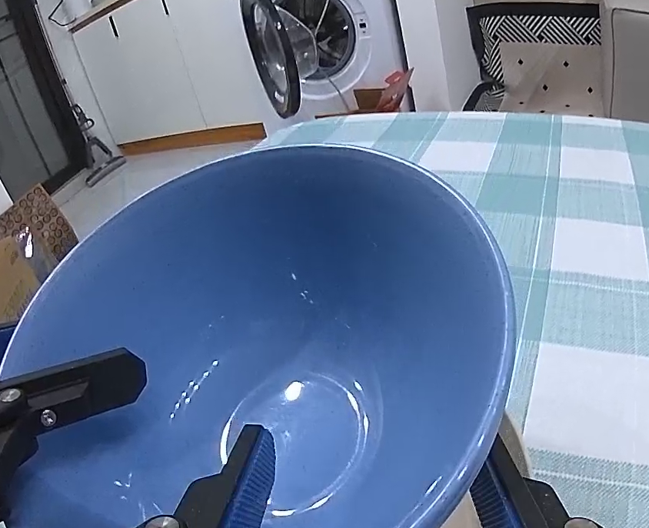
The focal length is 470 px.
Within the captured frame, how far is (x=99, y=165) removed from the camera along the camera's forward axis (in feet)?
8.063

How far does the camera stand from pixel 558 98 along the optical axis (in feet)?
5.681

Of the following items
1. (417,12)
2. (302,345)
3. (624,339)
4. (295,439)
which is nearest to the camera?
(295,439)

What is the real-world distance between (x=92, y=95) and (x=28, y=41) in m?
0.538

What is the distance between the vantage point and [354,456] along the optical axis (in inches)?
6.22

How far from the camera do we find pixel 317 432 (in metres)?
0.172

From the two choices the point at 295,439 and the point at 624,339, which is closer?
the point at 295,439

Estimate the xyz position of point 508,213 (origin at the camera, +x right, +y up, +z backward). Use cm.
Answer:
(15.7, 4.6, -38.3)

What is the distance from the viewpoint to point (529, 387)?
24.2cm

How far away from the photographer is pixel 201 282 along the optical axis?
0.197 meters

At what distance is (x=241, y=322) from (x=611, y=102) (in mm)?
1206

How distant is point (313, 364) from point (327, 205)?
2.53 inches

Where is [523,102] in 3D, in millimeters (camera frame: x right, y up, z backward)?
(807, 697, -1770)

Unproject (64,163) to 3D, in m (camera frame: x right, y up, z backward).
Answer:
(-1.463, 0.600, -2.329)

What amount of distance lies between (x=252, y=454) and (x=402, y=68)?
1.591 m

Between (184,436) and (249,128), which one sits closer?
(184,436)

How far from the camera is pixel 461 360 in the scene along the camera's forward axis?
0.123 metres

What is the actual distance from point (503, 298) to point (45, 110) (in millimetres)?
2735

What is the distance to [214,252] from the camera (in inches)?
7.78

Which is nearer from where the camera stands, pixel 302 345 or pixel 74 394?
pixel 74 394

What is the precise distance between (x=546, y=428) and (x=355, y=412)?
0.119m

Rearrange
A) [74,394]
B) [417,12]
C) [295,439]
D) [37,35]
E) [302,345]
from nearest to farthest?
[74,394], [295,439], [302,345], [417,12], [37,35]

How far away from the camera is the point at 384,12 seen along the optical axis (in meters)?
1.365
